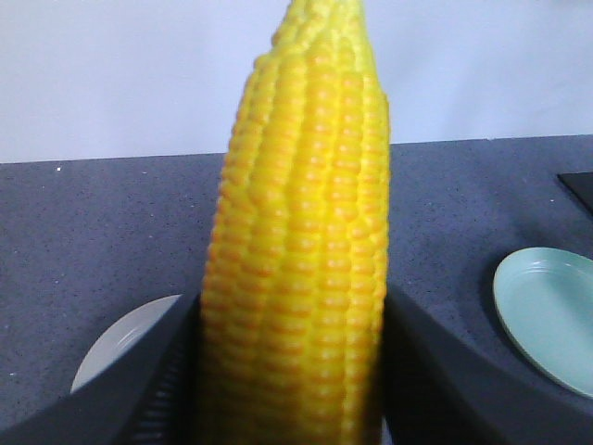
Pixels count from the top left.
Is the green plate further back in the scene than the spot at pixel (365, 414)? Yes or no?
yes

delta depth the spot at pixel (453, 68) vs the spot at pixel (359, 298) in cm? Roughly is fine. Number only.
58

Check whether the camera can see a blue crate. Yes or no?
no

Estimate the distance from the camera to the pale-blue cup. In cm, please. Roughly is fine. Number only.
pale-blue cup not found

